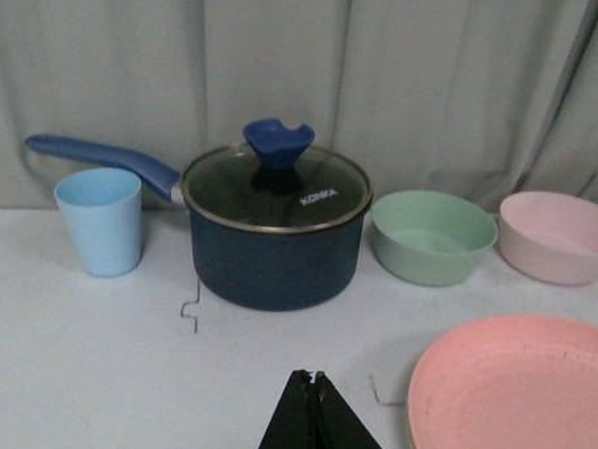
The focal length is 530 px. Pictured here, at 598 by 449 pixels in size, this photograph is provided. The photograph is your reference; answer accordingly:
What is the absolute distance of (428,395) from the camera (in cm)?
35.7

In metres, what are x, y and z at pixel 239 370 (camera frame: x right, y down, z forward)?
(-0.046, 0.113, 0.398)

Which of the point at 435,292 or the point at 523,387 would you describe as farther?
the point at 435,292

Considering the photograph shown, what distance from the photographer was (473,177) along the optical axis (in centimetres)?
60.1

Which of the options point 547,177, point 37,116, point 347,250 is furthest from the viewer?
point 547,177

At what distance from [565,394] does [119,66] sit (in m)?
0.452

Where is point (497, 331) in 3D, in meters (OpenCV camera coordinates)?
(0.150, 0.081, 0.408)

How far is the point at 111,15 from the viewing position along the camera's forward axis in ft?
1.470

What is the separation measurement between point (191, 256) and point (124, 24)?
0.223 meters

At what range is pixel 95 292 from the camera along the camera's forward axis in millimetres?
469

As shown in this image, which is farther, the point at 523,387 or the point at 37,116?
the point at 37,116

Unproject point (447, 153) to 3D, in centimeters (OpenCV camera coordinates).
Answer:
(15.4, -7.3, 57.3)

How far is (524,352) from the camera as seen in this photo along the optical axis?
16.20 inches

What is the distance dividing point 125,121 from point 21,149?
11.6cm

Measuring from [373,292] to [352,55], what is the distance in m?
0.215

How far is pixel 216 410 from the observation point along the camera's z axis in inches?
14.30

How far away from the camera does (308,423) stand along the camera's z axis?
8.0 cm

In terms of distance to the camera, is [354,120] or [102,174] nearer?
[102,174]

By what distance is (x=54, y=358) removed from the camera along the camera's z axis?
39.5 centimetres

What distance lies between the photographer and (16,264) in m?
0.497

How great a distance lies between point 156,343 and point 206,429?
3.89 inches

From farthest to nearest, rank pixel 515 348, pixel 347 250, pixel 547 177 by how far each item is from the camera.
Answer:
pixel 547 177
pixel 347 250
pixel 515 348

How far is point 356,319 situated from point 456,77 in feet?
0.815
